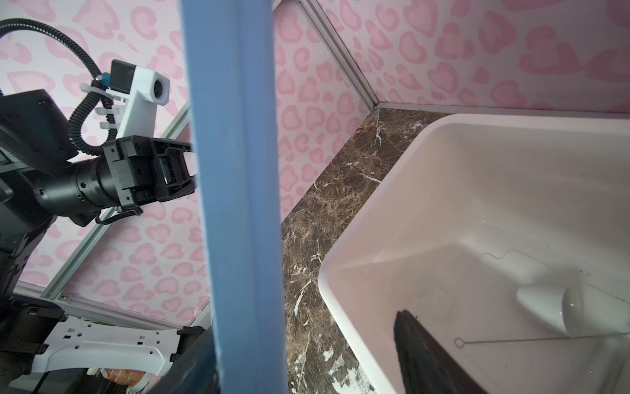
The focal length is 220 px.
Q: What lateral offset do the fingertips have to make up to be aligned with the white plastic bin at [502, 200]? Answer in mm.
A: 237 mm to the right
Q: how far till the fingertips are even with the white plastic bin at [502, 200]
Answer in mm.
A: ~177 mm
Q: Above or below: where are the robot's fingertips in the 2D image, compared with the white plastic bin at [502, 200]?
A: below
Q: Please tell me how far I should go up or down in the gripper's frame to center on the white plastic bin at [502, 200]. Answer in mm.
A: 38 mm down
